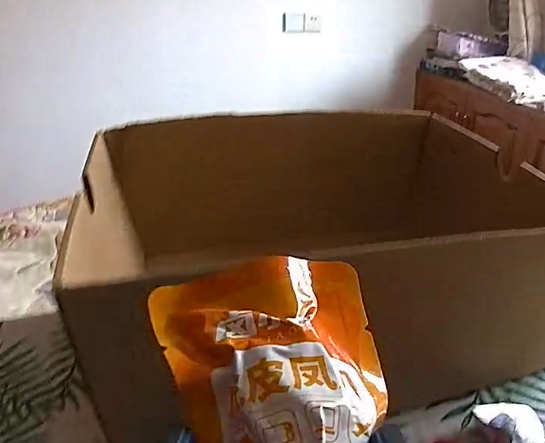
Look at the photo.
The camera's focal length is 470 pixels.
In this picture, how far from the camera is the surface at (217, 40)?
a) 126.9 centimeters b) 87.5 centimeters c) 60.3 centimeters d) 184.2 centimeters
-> d
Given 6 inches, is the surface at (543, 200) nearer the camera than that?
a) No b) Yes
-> a
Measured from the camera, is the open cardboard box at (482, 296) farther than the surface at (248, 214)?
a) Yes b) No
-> b
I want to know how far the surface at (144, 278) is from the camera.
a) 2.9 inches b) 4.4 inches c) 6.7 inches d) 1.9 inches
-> c
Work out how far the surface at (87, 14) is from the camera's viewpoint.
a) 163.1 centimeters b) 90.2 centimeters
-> a
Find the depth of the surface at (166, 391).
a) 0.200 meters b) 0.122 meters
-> a
